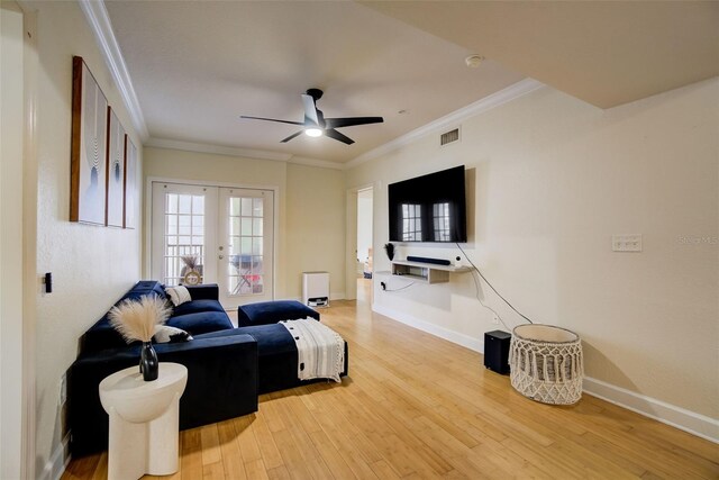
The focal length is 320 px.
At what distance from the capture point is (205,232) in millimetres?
5145

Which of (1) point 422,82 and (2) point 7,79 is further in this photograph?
(1) point 422,82

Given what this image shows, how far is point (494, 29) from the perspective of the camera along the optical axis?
1.57 meters

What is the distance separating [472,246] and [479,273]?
12.0 inches

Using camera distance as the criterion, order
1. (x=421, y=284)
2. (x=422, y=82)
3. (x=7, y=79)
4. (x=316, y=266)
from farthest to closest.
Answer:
(x=316, y=266) > (x=421, y=284) > (x=422, y=82) > (x=7, y=79)

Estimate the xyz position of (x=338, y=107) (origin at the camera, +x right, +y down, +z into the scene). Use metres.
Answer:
(-0.23, -1.47, 3.52)

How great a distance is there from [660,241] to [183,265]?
5.59 meters

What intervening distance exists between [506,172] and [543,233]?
721 millimetres

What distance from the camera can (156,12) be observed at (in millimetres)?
2068

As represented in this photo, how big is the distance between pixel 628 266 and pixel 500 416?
56.3 inches

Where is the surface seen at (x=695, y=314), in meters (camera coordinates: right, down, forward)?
(2.14, 0.47, 2.03)

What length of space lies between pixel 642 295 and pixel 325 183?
16.2 feet

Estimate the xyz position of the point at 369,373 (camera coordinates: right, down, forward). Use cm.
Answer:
(9, 122, 290)

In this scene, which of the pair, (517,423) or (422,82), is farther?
(422,82)

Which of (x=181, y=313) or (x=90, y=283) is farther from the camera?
(x=181, y=313)

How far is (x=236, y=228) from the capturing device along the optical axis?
17.7ft

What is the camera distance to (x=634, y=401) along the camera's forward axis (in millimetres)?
2287

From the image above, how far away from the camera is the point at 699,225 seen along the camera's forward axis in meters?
2.02

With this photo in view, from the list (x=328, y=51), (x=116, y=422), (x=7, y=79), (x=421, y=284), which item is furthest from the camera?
(x=421, y=284)

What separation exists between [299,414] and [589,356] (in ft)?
7.54

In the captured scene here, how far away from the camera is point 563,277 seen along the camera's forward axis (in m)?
2.71

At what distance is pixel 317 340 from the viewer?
8.94 ft

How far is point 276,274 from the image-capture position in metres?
5.61
